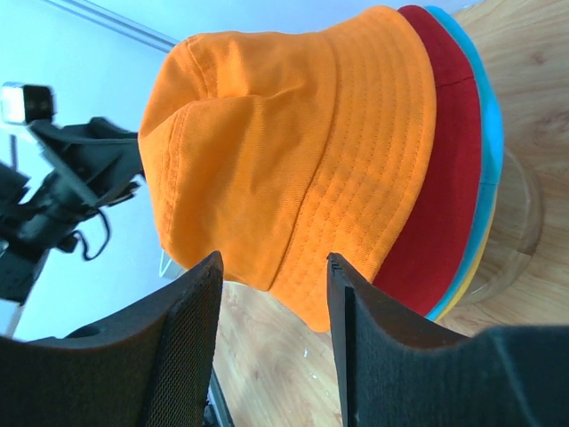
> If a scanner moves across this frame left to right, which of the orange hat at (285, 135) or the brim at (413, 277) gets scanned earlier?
the orange hat
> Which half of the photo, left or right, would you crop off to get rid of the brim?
right
